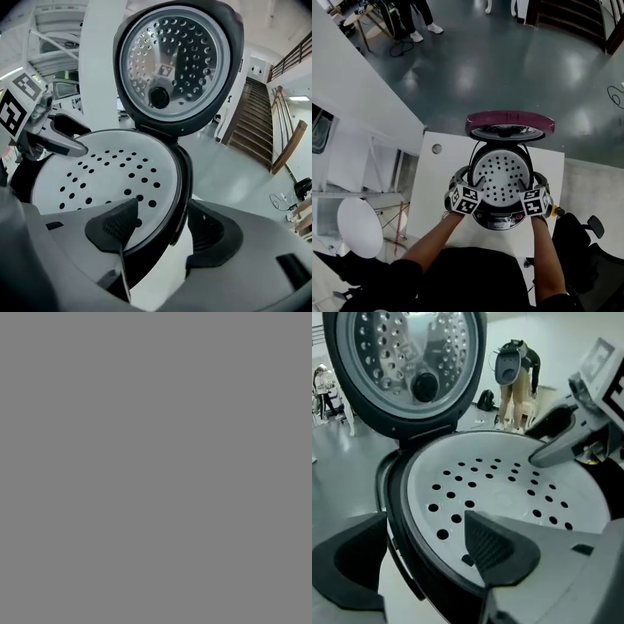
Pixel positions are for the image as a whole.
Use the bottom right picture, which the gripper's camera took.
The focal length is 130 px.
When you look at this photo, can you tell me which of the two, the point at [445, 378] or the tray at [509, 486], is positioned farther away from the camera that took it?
The point at [445, 378]

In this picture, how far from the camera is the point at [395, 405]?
About 144 millimetres

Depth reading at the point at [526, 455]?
About 188 millimetres

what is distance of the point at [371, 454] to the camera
About 1321 millimetres

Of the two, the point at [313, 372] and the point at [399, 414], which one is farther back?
The point at [313, 372]

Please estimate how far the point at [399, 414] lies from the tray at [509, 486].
About 168 millimetres

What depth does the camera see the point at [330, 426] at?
About 1838 millimetres

